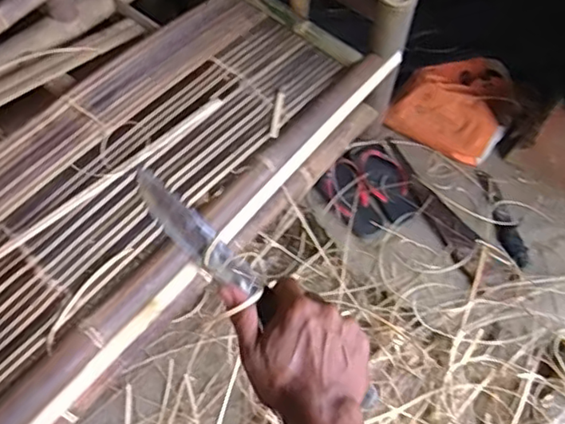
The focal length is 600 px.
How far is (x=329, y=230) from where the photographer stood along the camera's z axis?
1443 millimetres

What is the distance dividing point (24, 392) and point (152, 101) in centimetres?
60.0

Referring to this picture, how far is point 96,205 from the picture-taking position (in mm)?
1119

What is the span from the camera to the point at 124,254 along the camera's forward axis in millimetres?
1086

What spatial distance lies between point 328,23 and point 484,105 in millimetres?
505

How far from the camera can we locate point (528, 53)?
56.26 inches

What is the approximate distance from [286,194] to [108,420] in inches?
23.73

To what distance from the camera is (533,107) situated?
1.497 metres

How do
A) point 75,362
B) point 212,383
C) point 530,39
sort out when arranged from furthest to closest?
point 530,39, point 212,383, point 75,362

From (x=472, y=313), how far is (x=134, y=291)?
76.1 cm

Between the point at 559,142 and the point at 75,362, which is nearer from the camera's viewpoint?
the point at 75,362

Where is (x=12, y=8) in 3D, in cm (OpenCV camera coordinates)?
(-53.9, -40.6, 122.7)

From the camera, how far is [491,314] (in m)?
1.348

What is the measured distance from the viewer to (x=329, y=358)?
479 mm

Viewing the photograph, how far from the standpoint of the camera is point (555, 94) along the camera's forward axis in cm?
139.9

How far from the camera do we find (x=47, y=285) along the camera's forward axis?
3.478 feet

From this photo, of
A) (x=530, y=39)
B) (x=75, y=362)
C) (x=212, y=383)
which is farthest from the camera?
(x=530, y=39)

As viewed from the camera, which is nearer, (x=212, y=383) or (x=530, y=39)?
(x=212, y=383)

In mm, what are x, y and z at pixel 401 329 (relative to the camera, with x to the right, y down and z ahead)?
(265, 262, 1338)

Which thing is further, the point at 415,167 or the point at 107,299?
the point at 415,167

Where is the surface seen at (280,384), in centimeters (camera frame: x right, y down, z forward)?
(-0.1, 13.4, 47.0)

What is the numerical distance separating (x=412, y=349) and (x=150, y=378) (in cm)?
57.2

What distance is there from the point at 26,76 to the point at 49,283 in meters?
0.483
